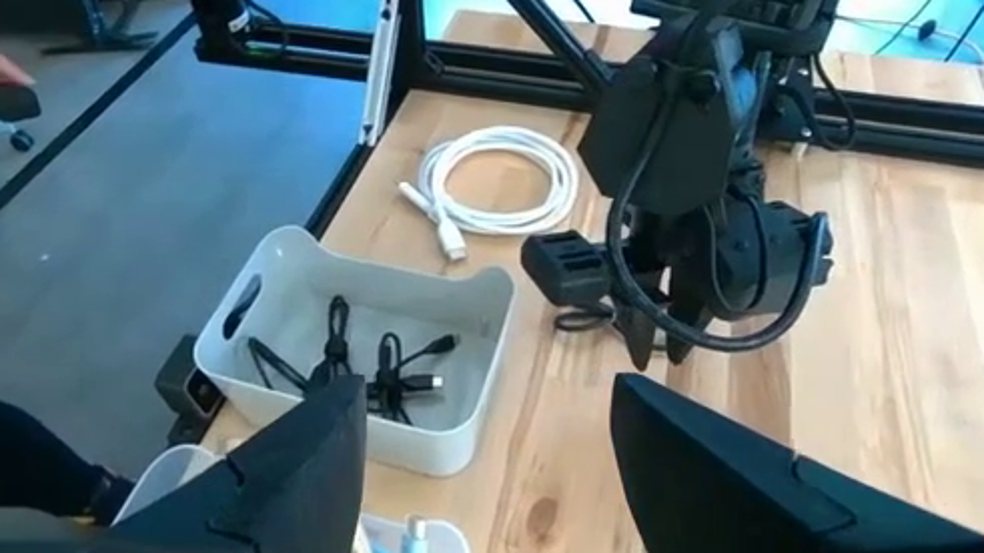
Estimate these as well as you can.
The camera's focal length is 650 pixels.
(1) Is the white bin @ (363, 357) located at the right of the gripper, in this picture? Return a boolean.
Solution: False
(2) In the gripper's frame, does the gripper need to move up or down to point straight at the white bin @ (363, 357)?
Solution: down
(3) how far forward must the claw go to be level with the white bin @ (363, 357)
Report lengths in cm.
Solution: 36.5
